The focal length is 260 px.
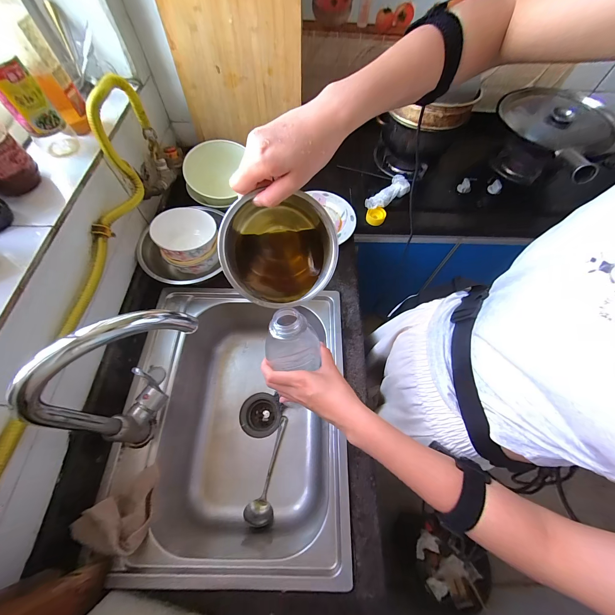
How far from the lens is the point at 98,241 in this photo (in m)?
0.49

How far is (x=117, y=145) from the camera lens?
617 mm

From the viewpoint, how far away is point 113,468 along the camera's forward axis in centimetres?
47.9

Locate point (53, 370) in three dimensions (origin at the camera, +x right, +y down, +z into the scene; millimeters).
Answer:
(-228, 57, 237)

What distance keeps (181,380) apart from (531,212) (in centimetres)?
116.0

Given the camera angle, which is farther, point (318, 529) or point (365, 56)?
point (365, 56)

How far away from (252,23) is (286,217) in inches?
21.56

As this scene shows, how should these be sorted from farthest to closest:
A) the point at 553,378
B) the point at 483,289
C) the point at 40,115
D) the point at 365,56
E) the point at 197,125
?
the point at 365,56 → the point at 197,125 → the point at 40,115 → the point at 483,289 → the point at 553,378

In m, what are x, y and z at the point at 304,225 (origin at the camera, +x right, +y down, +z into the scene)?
(-0.004, -0.112, 0.362)

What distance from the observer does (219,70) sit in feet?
2.10

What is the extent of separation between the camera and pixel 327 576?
0.42 metres

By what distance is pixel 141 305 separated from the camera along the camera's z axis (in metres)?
0.61

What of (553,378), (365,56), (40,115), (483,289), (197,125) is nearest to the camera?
(553,378)

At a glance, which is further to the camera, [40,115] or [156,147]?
[156,147]

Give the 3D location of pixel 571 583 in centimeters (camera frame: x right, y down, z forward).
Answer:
(21.7, 22.7, 21.7)

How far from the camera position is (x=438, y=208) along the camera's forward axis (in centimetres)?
81.8

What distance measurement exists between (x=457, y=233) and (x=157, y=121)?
0.94 meters

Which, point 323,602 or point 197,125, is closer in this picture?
point 323,602

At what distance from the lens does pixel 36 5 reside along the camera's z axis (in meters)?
0.51

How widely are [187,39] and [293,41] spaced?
24.1 centimetres

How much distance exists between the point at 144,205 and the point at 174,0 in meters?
0.42

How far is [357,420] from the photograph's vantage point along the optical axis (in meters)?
0.32

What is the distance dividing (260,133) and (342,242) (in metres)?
0.49
